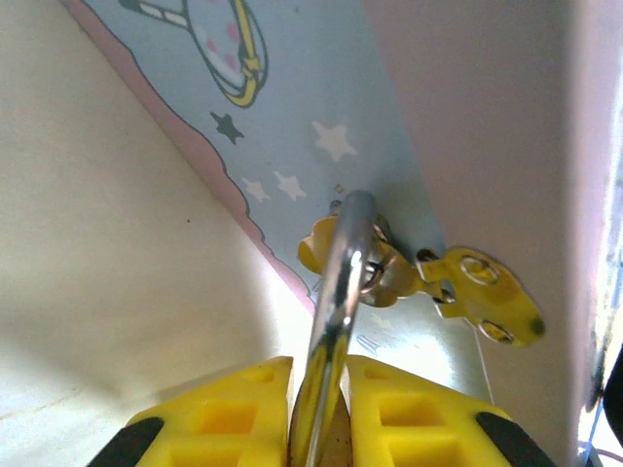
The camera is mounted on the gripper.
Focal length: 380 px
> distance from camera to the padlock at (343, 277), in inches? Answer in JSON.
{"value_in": 2.2}
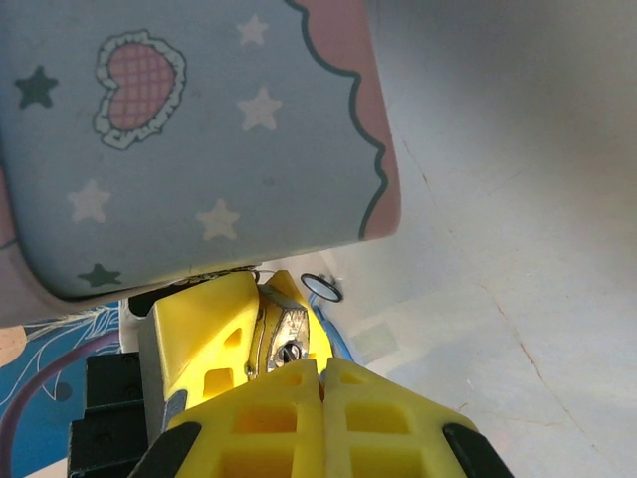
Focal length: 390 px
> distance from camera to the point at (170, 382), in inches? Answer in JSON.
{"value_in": 4.3}
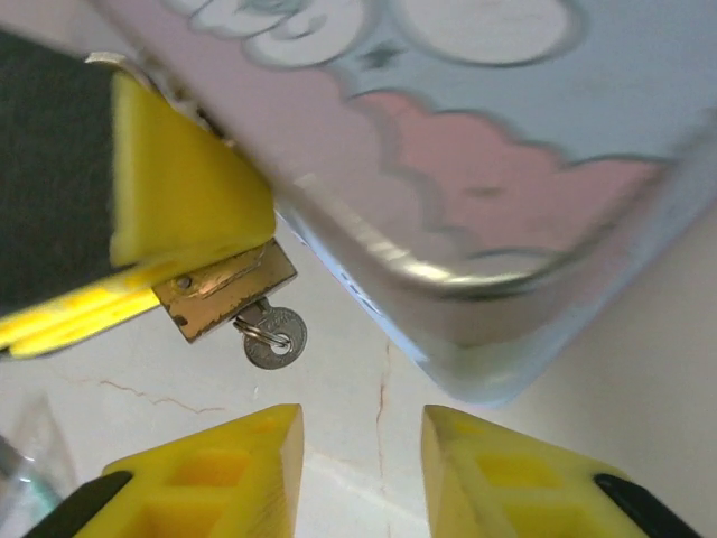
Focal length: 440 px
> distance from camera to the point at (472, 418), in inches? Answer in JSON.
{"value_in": 3.3}
